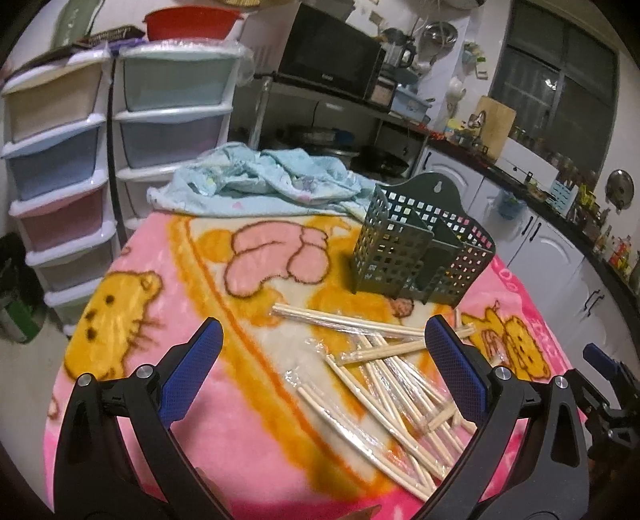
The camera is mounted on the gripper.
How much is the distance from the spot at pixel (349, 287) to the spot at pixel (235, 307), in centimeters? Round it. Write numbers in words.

Fourteen centimetres

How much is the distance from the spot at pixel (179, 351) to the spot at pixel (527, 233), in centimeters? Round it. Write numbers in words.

One hundred fifty-eight centimetres

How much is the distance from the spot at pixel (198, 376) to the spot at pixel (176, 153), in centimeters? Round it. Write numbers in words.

Sixty-seven centimetres

